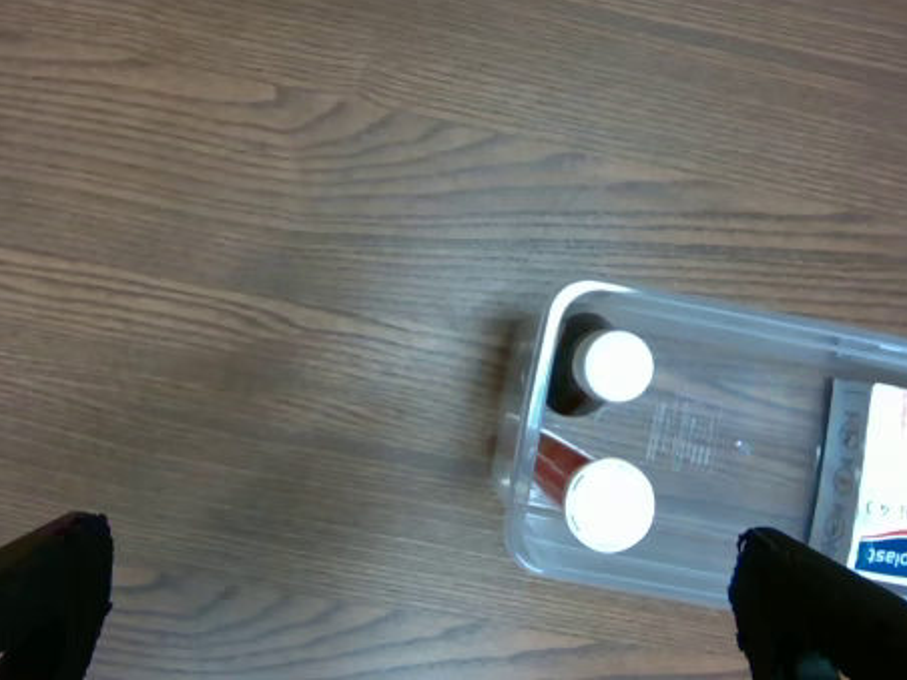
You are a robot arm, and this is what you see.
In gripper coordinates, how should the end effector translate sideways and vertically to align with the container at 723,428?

Right 183 mm, down 159 mm.

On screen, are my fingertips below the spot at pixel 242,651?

No.

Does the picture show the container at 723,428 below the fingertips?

No.

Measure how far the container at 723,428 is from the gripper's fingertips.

350 mm.

